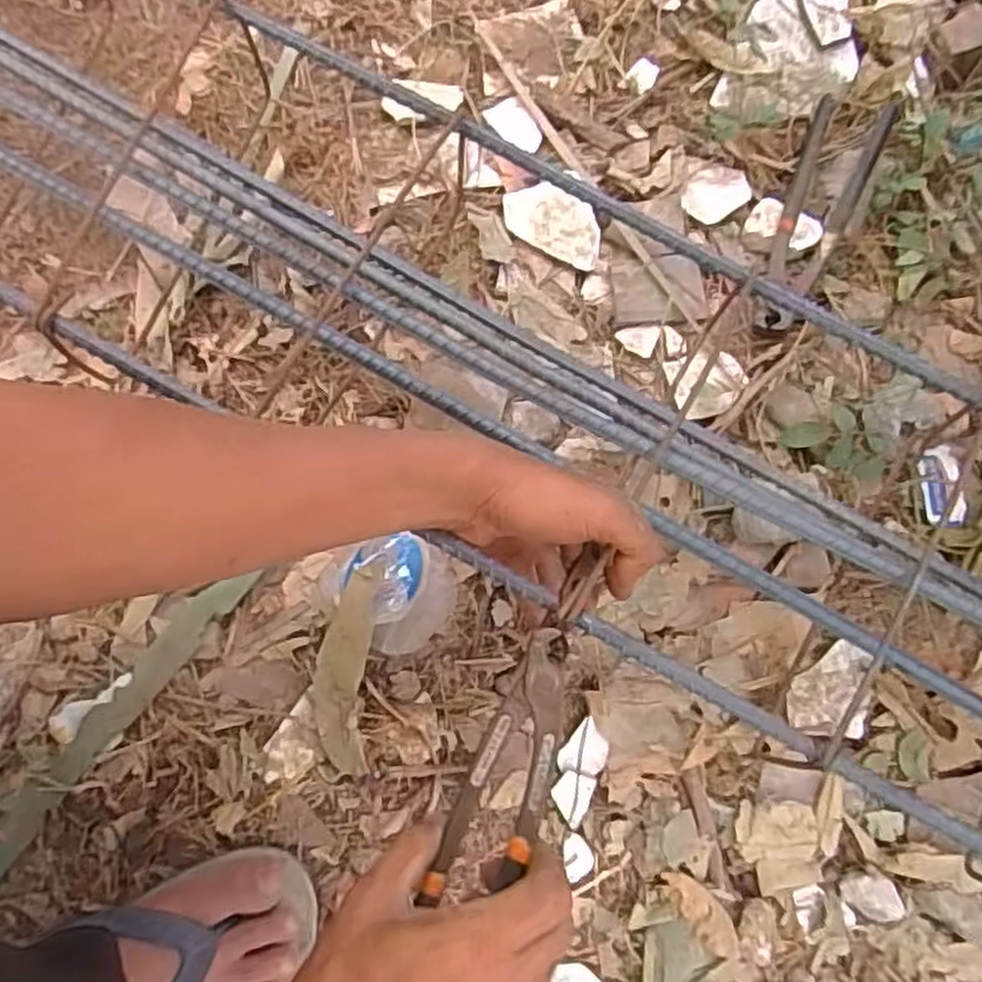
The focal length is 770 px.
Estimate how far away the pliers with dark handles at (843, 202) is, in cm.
63.1
